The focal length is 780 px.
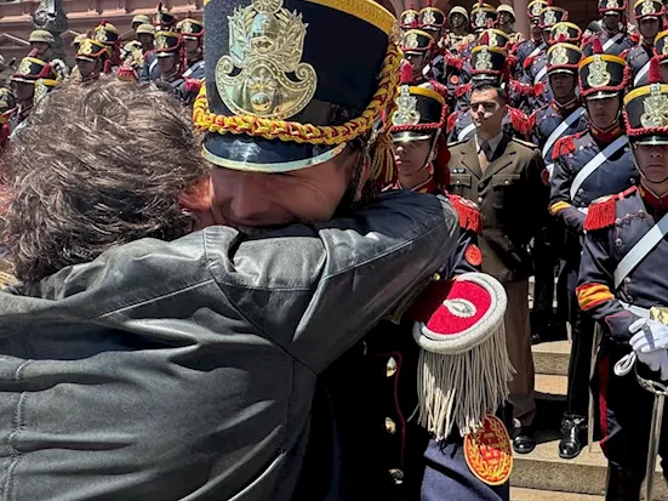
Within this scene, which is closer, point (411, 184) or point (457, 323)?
point (457, 323)

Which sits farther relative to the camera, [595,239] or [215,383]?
[595,239]

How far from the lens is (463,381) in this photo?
1.47 m

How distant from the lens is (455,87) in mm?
10537

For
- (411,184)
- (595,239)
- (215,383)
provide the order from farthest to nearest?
1. (411,184)
2. (595,239)
3. (215,383)

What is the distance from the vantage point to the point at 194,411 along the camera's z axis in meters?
1.29

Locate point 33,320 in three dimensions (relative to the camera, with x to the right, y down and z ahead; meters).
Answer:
(-0.46, 0.11, 1.38)

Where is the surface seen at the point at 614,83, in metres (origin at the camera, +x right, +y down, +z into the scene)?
(2.35, -1.41, 6.15)

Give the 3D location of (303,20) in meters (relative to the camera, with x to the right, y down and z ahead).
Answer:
(-0.05, -0.44, 1.50)

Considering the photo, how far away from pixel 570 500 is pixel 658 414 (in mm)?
1330

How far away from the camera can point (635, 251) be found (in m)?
3.87

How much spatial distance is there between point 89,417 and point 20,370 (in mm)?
157

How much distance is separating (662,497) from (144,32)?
1354 cm

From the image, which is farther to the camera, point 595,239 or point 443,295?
point 595,239

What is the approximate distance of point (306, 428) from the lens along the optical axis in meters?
1.45

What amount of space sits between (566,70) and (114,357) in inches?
297

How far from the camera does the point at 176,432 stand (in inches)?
51.0

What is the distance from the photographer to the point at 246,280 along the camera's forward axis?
126 centimetres

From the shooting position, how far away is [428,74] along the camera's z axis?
32.1 feet

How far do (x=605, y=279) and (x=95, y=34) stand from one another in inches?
498

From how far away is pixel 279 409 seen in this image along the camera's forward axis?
134cm

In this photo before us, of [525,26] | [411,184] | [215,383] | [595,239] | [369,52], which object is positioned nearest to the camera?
[215,383]

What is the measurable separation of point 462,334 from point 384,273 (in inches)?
9.4
